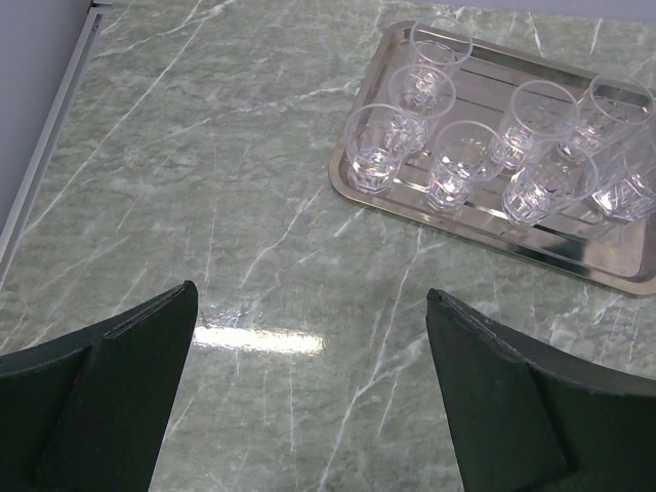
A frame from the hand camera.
Measured point to point, the table @ (205,185) and the spot at pixel (521,50) are 0.415 meters apart.
Measured from the camera, the closer of the table @ (205,185) and the spot at pixel (521,50) is the table @ (205,185).
From where the picture was taken, the spot at pixel (330,215) is about 0.407 meters away.
The camera is separated from the spot at pixel (49,393) by 0.072 meters.
Of the spot at pixel (82,93) and the spot at pixel (50,306), the more distant from the viewpoint is the spot at pixel (82,93).
